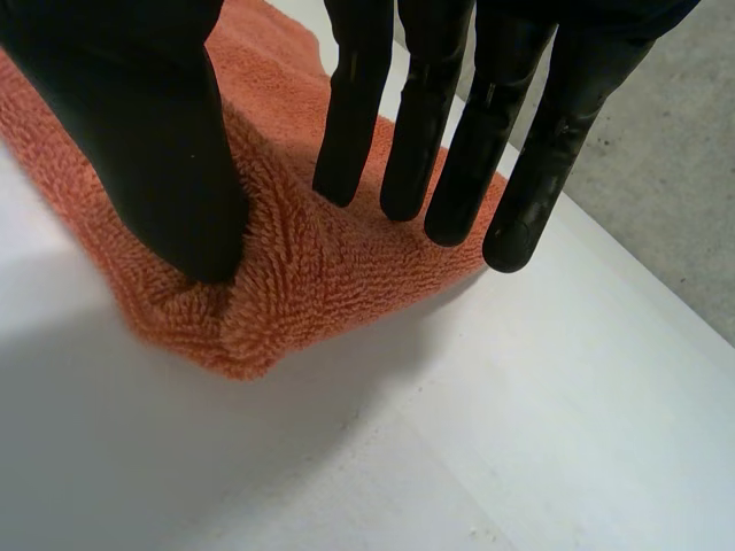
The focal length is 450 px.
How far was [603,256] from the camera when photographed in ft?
1.726

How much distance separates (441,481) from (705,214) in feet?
1.652

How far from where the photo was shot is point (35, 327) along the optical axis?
18.5 centimetres

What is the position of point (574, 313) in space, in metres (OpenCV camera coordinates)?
(0.190, 0.038, 0.406)

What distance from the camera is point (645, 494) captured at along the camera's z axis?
0.305 meters

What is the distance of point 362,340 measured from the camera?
0.264 m

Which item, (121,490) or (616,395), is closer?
(121,490)

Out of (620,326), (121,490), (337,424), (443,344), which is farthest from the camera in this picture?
(620,326)

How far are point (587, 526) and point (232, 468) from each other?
21.2 centimetres

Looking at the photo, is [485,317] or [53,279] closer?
[53,279]

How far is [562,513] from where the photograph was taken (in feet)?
0.855

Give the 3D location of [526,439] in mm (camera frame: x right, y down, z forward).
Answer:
(103, 105, 283)

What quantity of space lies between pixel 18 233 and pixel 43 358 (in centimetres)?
6.2

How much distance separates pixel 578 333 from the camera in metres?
0.388

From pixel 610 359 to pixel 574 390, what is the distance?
76 millimetres

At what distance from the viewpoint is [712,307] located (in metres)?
0.550

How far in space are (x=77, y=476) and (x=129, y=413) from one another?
28 millimetres

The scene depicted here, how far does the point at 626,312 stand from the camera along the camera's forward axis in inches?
18.16

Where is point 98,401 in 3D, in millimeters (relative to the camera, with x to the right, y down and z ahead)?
(-107, 52, 182)

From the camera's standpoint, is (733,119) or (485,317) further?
(733,119)

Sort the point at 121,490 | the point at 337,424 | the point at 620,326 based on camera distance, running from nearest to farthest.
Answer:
the point at 121,490 < the point at 337,424 < the point at 620,326

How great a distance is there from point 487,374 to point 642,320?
0.268m

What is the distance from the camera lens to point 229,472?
19.0cm
